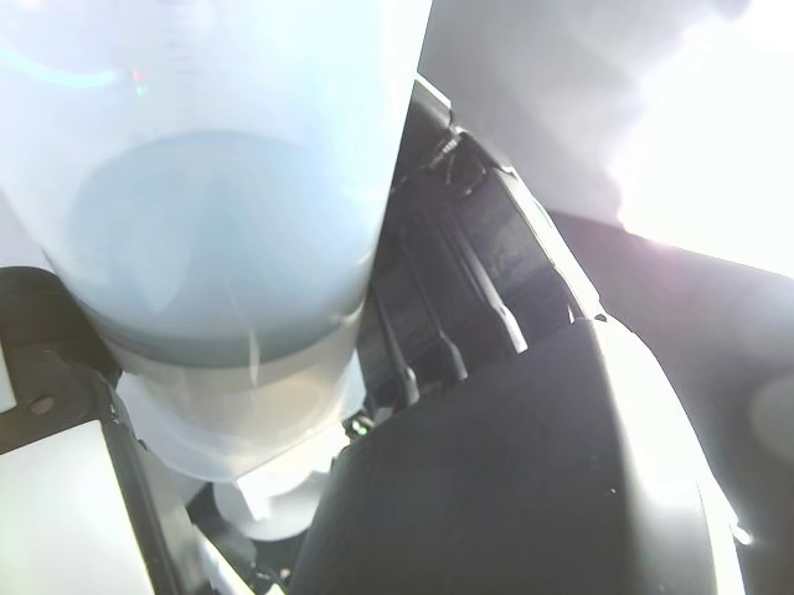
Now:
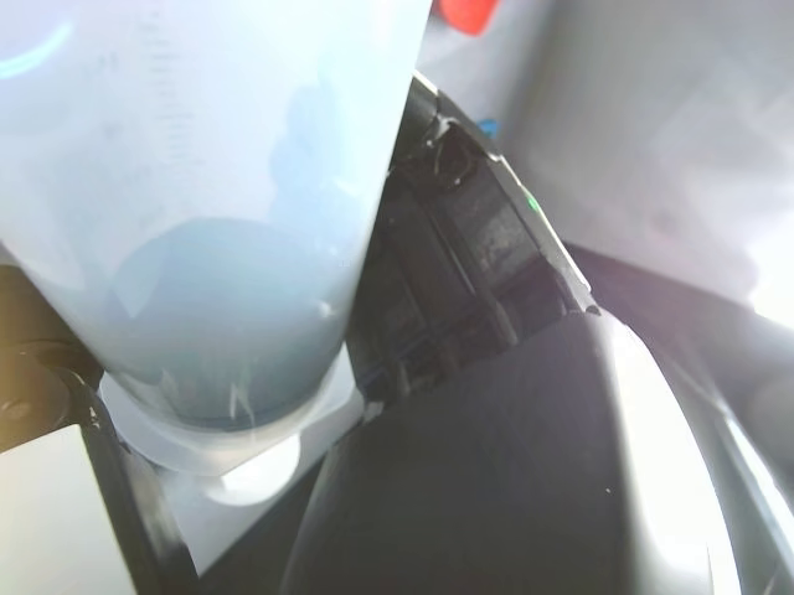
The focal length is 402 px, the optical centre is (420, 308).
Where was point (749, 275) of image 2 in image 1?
[616, 201]
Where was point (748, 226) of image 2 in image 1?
[604, 152]
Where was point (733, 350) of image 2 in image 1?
[618, 276]
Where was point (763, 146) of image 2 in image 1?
[599, 72]
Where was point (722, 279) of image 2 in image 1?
[594, 208]
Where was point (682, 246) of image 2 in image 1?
[554, 181]
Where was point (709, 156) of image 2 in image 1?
[556, 89]
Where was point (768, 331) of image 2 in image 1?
[643, 253]
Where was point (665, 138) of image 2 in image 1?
[516, 76]
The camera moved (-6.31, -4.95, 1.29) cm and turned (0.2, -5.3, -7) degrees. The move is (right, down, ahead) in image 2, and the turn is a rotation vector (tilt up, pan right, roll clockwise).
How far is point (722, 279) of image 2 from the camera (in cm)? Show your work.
In image 1: (594, 208)
Lens distortion: small
With the camera's turn undone = (594, 208) rotated by (-0.2, 5.3, 7) degrees = (651, 230)
Shift in x = 651 - 722 = -71 px
Pixels from centre = 651 - 420 = 231 px
Depth = (focal length * move right - pixels from centre * move ahead) / shift = (402 * (-6.31) - 231 * 1.29) / (-71) = (-2536.62 - 297.99) / (-71) = -2834.61 / (-71) = 39.9 cm
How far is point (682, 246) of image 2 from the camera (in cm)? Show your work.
In image 1: (554, 181)
Lens distortion: small
With the camera's turn undone = (554, 181) rotated by (-0.2, 5.3, 7) degrees = (612, 198)
Shift in x = 612 - 682 = -70 px
Pixels from centre = 612 - 420 = 192 px
Depth = (focal length * move right - pixels from centre * move ahead) / shift = (402 * (-6.31) - 192 * 1.29) / (-70) = (-2536.62 - 247.68) / (-70) = -2784.3 / (-70) = 39.8 cm
